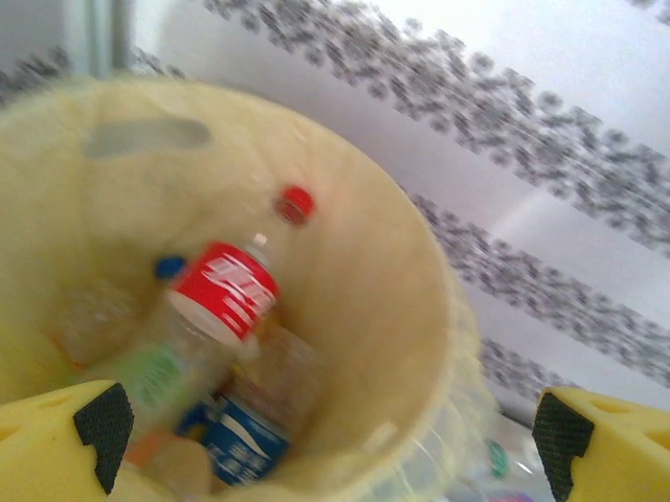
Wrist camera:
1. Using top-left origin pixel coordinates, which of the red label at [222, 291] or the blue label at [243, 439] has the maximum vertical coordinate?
the blue label
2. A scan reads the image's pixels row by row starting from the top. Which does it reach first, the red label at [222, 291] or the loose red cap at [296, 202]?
the loose red cap
